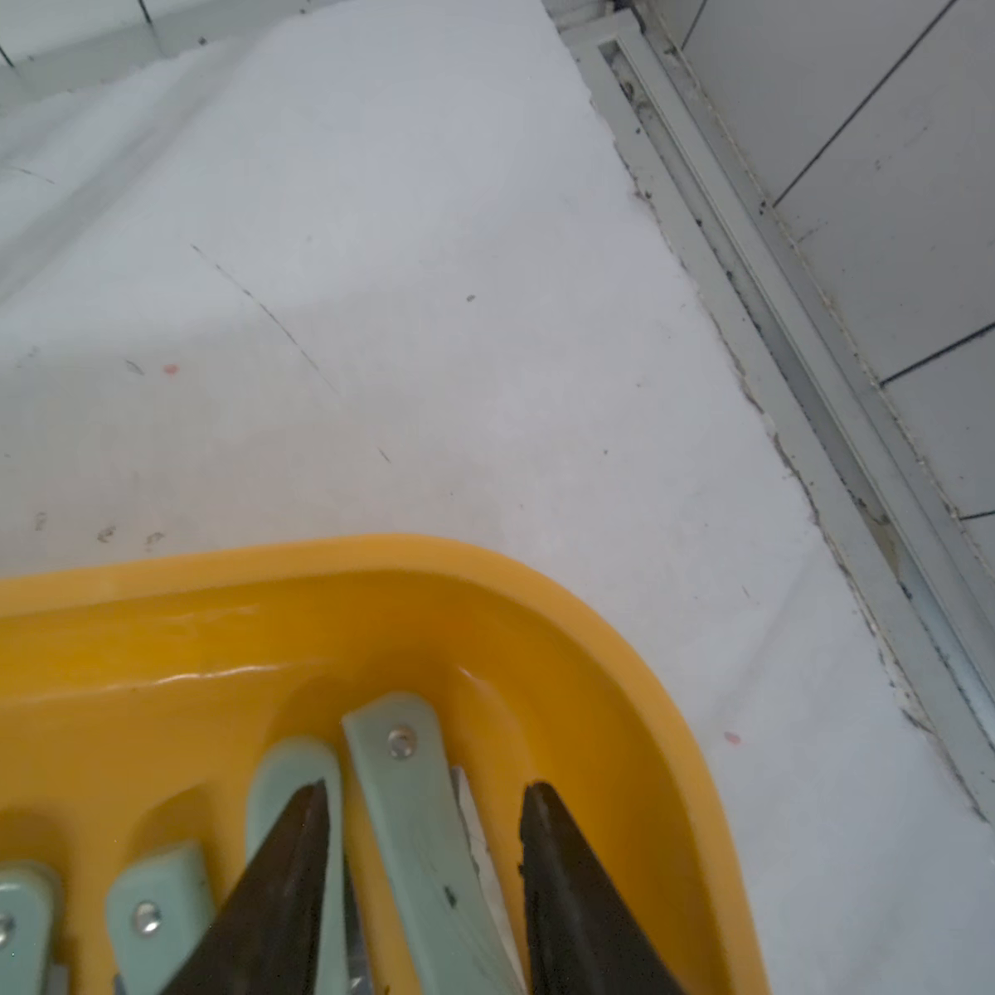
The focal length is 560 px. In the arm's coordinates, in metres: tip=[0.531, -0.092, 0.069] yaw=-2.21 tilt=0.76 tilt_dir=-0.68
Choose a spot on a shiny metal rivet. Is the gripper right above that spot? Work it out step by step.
Shiny metal rivet: pixel (404, 740)
Where the gripper would land: (422, 785)
Error right in the picture ≈ -0.005 m
Error up in the picture ≈ 0.008 m
Picture right, in the arm's axes = (cos(yaw), sin(yaw)) = (cos(-2.21), sin(-2.21)) = (-0.597, -0.803)
Picture up, in the arm's axes = (-sin(yaw), cos(yaw)) = (0.803, -0.597)
Move = error right * picture right + error up * picture up = -0.005 * (-0.597, -0.803) + 0.008 * (0.803, -0.597) = (0.009, -0.001) m
Target = tip + move = (0.531, -0.092) + (0.009, -0.001) = (0.540, -0.093) m
Distance to move = sqrt(0.009^2 + (-0.001)^2) = 0.009 m
Lined up (within 0.02 m)? 0.009 < 0.02, so yes
